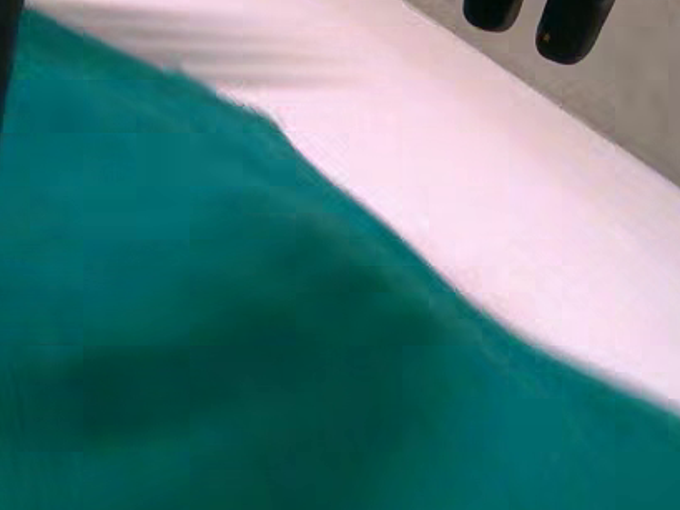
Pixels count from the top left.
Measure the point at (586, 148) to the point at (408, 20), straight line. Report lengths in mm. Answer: 230 mm.
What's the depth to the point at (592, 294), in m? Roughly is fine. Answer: 0.36 m.
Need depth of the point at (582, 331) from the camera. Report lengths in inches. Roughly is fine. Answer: 13 in.
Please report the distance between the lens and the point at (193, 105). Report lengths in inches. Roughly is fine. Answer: 13 in.
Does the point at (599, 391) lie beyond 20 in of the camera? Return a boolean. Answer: False
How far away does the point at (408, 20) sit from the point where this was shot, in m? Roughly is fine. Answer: 0.67 m.
